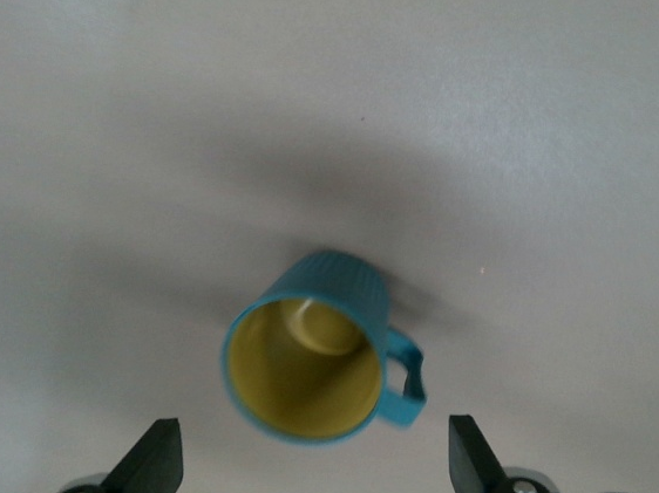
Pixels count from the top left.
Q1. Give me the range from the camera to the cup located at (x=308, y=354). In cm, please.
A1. 30 cm

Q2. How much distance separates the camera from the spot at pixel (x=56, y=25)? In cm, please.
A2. 30 cm

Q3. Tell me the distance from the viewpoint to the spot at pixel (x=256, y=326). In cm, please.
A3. 27 cm

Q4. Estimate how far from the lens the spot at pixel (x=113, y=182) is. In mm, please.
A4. 317 mm

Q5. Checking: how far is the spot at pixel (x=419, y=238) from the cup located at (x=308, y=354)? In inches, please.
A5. 4 in

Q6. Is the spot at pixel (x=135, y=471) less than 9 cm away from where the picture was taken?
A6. Nope

